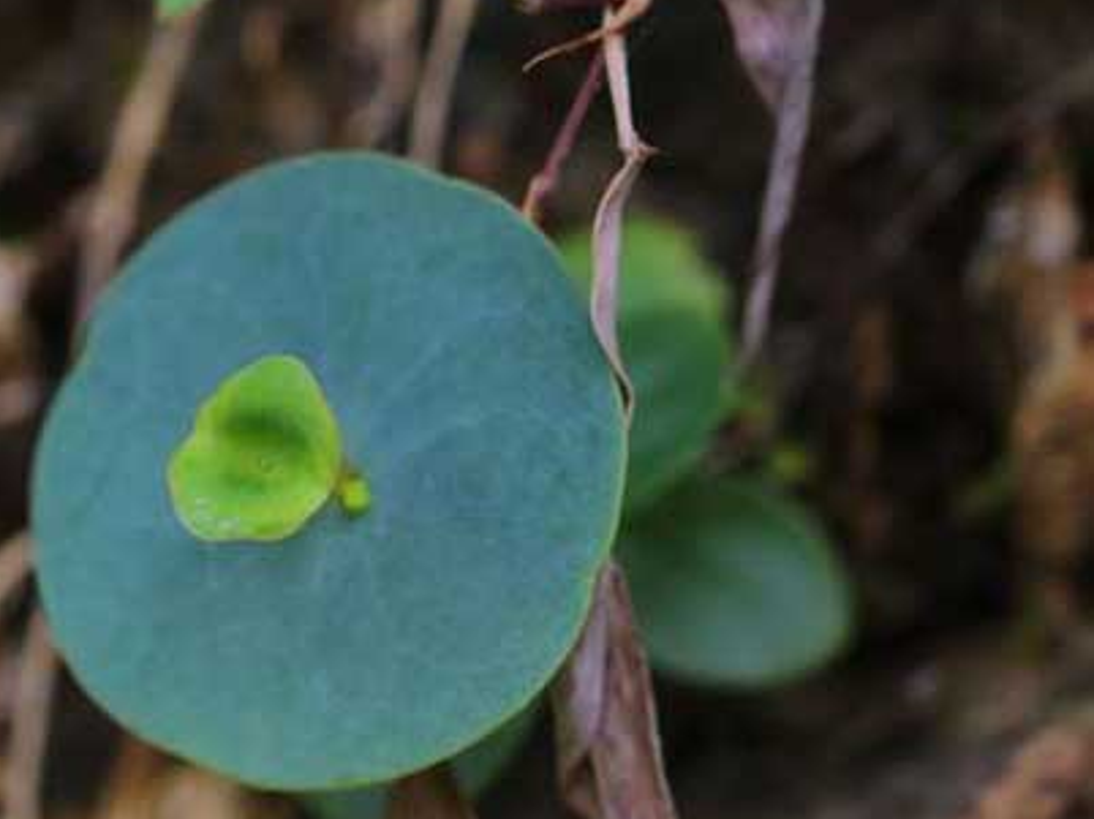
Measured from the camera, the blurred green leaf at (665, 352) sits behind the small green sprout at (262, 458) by 4 cm.
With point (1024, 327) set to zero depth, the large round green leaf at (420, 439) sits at -5 cm.
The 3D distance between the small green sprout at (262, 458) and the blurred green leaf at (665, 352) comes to 5 cm.
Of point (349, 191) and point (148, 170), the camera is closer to point (349, 191).
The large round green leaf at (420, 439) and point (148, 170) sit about 10 cm from each other.
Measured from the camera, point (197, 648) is 19 cm away.
